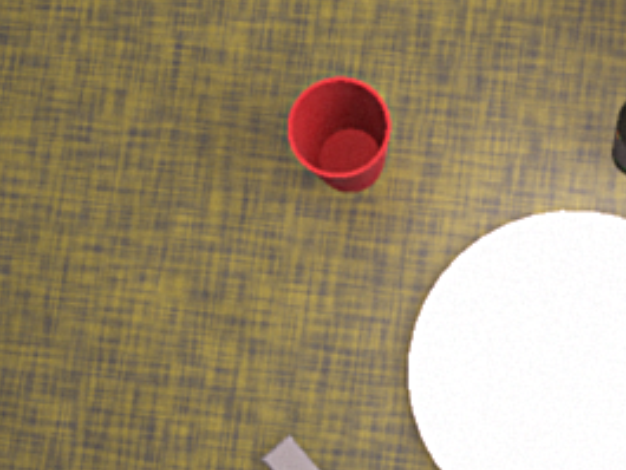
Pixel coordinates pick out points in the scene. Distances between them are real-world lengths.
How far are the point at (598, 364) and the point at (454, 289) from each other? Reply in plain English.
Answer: Straight-line distance, the point at (598, 364) to the point at (454, 289): 0.13 m.
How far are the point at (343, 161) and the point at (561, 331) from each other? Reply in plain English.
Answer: Straight-line distance, the point at (343, 161) to the point at (561, 331): 0.23 m.
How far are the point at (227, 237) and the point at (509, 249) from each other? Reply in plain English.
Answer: Straight-line distance, the point at (227, 237) to the point at (509, 249): 0.23 m.
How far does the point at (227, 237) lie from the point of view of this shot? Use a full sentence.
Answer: The range from the camera to the point at (227, 237) is 1.61 m.
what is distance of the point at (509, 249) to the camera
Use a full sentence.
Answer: The distance from the camera to the point at (509, 249) is 1.56 m.
